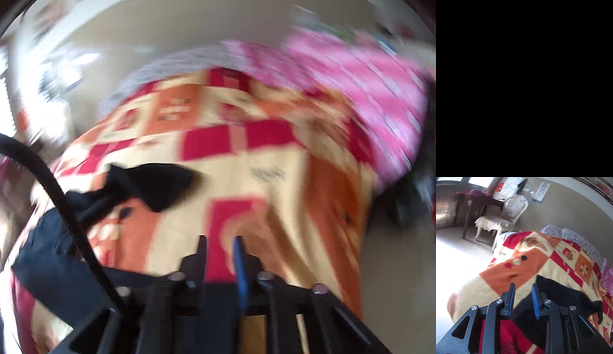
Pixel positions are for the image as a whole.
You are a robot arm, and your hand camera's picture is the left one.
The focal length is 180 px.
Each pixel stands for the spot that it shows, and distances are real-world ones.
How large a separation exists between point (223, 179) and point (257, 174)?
0.202 feet

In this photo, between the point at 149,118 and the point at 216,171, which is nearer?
the point at 216,171

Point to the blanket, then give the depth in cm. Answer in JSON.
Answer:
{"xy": [274, 164], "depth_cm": 31.3}

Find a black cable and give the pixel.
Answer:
(55, 199)

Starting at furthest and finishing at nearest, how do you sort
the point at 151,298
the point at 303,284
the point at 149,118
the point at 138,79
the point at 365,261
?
1. the point at 138,79
2. the point at 149,118
3. the point at 365,261
4. the point at 303,284
5. the point at 151,298

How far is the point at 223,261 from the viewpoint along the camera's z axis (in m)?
0.208

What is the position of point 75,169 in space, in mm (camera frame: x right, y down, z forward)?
(-472, -39, 461)

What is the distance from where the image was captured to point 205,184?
1.077ft

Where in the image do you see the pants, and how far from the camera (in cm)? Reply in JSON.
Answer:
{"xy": [157, 181], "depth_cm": 32.2}

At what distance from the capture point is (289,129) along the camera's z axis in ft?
1.155

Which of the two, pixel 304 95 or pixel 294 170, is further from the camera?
pixel 304 95

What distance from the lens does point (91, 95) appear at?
1.204 metres

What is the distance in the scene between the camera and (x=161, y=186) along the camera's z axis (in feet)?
1.049

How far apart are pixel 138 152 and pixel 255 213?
31.1cm

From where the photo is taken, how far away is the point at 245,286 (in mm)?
69

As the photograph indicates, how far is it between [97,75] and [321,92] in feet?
5.449

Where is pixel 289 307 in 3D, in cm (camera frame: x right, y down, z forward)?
(2.8, 5.0, 5.2)

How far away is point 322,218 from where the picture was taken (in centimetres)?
23.3

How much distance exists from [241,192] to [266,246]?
4.49 inches

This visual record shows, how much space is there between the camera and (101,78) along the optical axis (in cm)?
113.1
